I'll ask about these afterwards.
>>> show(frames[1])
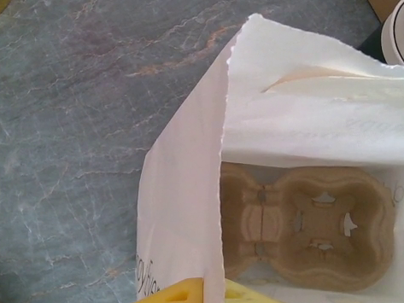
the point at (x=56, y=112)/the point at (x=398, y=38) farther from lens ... The point at (x=56, y=112).
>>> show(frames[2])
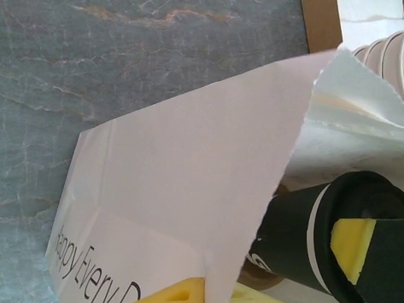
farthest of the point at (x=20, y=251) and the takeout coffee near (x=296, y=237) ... The point at (x=20, y=251).
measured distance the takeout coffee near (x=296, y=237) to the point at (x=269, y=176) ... 15cm.
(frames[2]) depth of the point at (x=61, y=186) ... 29cm.
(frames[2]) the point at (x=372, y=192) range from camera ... 20cm.
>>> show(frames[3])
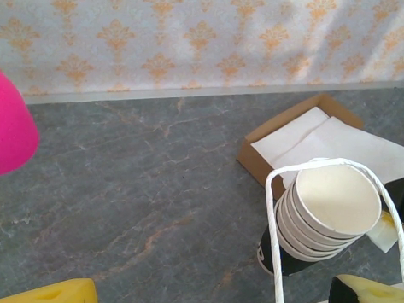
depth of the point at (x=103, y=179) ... 50cm.
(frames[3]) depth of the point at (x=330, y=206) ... 33cm.
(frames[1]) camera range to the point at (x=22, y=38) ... 35cm.
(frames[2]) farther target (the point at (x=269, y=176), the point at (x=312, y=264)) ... The point at (x=312, y=264).
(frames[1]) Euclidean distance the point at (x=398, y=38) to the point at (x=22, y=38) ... 35cm.
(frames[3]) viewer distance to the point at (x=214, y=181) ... 53cm.
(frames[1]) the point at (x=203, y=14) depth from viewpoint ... 38cm.
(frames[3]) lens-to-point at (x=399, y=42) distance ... 73cm.
